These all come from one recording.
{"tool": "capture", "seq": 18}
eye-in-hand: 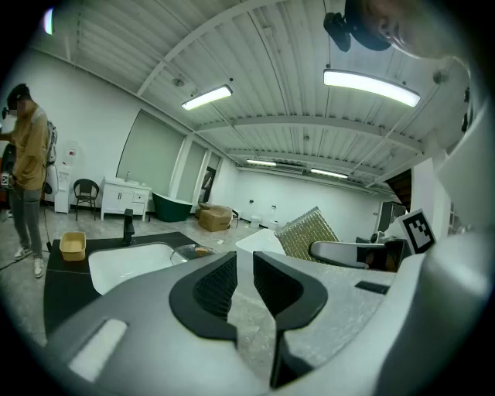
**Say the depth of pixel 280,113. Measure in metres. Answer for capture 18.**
2.1 m

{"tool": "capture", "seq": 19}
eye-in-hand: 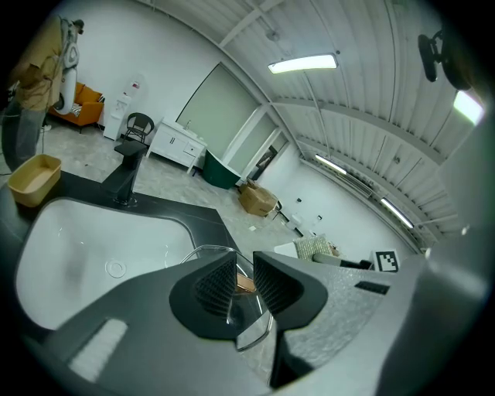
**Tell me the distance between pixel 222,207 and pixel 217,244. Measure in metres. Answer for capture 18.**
1.6 m

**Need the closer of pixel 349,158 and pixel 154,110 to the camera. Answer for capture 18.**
Pixel 154,110

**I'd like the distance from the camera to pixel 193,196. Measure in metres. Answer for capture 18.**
4.2 m

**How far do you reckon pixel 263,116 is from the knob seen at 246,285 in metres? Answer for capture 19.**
4.1 m

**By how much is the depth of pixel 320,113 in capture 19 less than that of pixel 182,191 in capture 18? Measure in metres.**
1.9 m

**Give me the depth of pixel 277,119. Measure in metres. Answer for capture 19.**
3.4 m

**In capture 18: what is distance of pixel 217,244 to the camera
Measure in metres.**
2.5 m

